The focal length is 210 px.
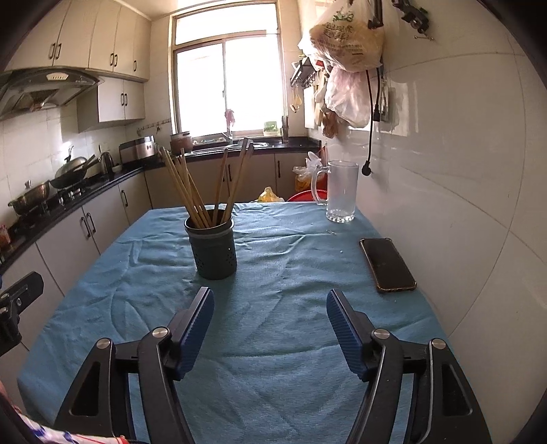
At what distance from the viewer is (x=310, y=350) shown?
0.756ft

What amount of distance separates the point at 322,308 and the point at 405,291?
15.5 cm

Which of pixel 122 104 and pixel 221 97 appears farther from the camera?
pixel 221 97

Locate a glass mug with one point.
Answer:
[339, 191]

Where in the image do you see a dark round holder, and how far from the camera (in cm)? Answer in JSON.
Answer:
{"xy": [215, 247], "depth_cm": 32.4}

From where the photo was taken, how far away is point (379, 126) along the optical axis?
0.566 m

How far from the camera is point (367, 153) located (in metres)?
0.707

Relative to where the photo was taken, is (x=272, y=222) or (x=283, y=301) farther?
(x=272, y=222)

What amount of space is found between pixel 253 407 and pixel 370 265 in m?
0.308

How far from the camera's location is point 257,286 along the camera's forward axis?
34.1 centimetres

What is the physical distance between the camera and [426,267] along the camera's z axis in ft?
1.349

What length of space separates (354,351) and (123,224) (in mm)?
1603

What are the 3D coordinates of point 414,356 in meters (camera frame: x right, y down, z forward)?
(0.059, 0.049, 0.060)

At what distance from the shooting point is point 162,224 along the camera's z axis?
1.848 ft

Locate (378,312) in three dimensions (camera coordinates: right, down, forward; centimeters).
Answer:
(16.3, 11.4, 27.0)

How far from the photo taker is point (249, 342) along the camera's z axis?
24.7 centimetres

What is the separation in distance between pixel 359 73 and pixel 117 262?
3.085 feet

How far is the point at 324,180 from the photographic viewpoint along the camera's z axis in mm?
1319

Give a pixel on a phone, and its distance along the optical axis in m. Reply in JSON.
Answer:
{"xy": [387, 264], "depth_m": 0.351}

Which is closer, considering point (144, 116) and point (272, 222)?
point (272, 222)
